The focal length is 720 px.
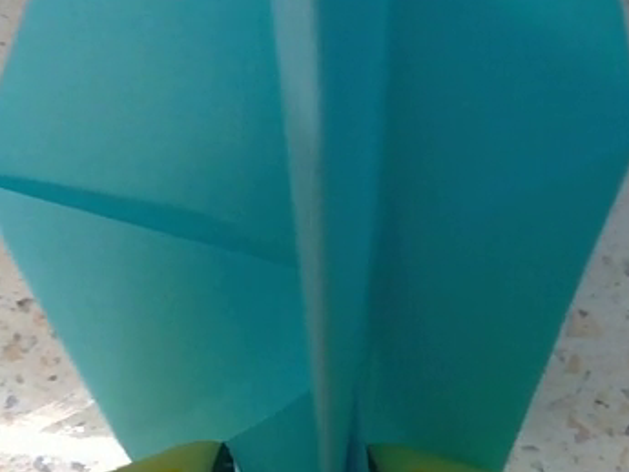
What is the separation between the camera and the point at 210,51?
10.5 cm

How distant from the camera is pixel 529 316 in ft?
0.361

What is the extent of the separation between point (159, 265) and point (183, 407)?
23mm

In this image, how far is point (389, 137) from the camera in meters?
0.106

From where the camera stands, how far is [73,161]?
0.108 m

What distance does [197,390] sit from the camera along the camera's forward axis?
11.3cm

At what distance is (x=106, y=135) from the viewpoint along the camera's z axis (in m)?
0.107

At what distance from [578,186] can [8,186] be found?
87mm

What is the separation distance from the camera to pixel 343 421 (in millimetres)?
105

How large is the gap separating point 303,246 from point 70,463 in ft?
0.178

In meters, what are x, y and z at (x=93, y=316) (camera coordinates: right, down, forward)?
(-0.035, 0.013, 0.112)

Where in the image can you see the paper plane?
(318, 97)

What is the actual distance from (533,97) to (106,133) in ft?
0.209

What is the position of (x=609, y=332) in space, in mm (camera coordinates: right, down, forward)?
(46, 15, 113)

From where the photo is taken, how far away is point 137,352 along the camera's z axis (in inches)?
4.43
